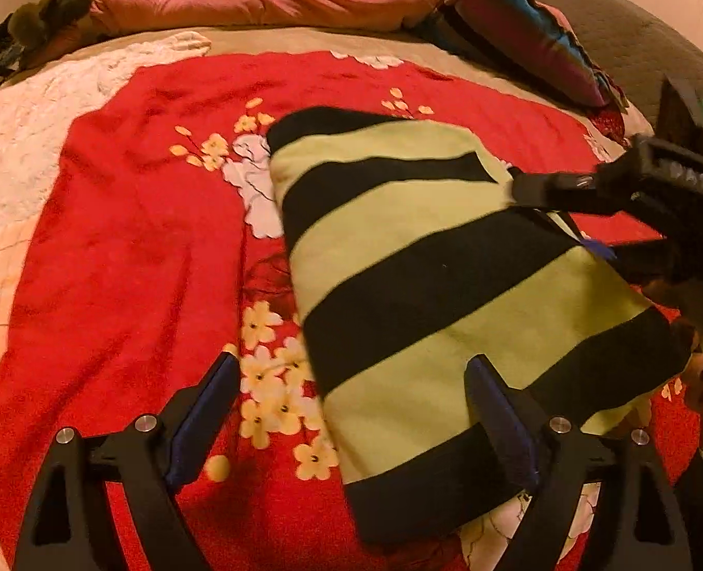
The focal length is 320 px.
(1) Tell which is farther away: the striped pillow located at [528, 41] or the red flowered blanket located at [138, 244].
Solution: The striped pillow, by depth.
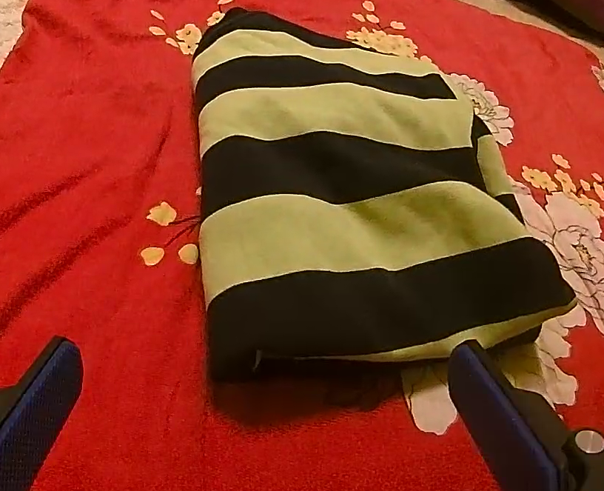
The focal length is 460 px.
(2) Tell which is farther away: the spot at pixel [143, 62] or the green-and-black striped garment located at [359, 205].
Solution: The spot at pixel [143, 62], by depth.
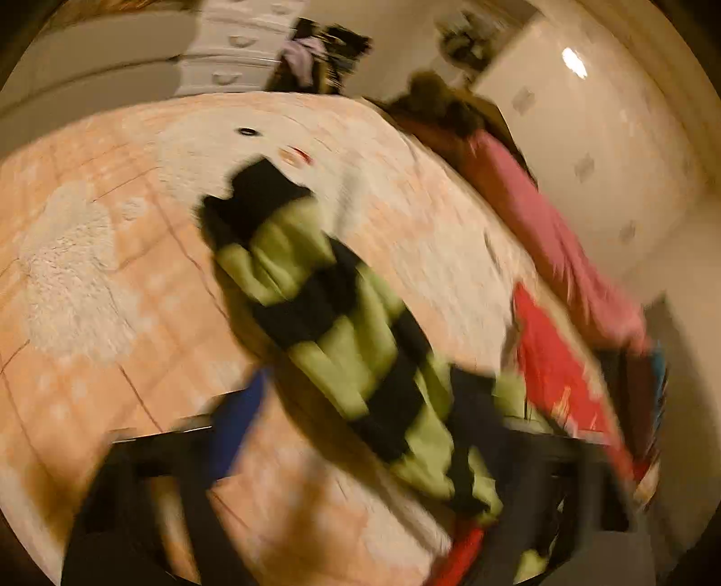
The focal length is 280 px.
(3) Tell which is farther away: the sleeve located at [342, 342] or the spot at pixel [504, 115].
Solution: The spot at pixel [504, 115], by depth.
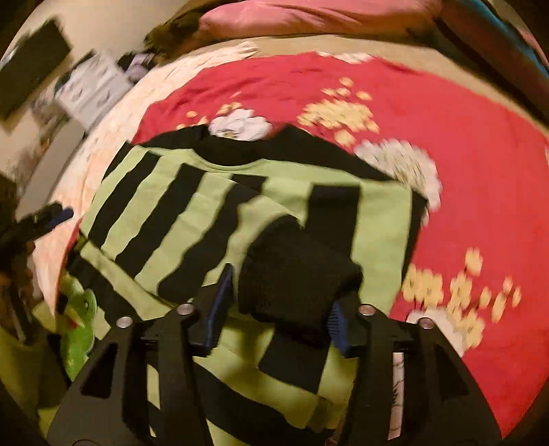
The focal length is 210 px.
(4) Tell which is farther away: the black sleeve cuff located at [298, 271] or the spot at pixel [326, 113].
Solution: The spot at pixel [326, 113], by depth.
